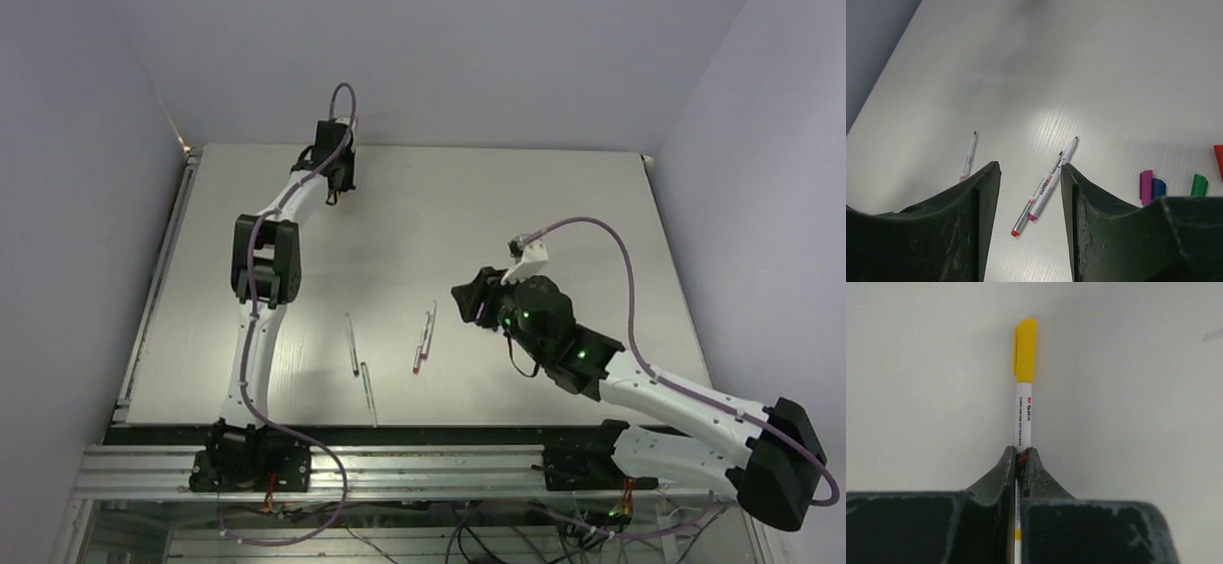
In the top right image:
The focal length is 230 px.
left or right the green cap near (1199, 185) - Right
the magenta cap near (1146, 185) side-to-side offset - Right 0.129 meters
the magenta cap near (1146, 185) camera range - 0.270 meters
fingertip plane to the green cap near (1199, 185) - 0.039 meters
